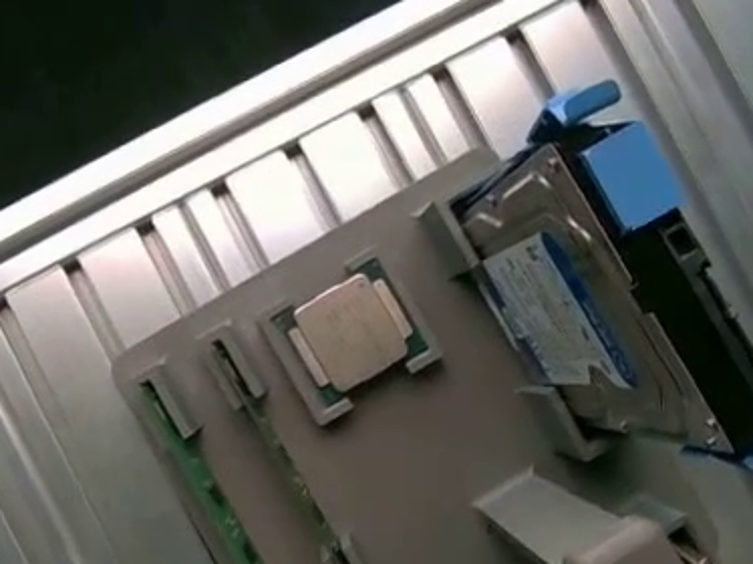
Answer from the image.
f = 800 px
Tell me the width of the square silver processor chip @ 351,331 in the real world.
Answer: 50 millimetres
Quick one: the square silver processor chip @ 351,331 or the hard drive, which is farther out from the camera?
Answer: The square silver processor chip
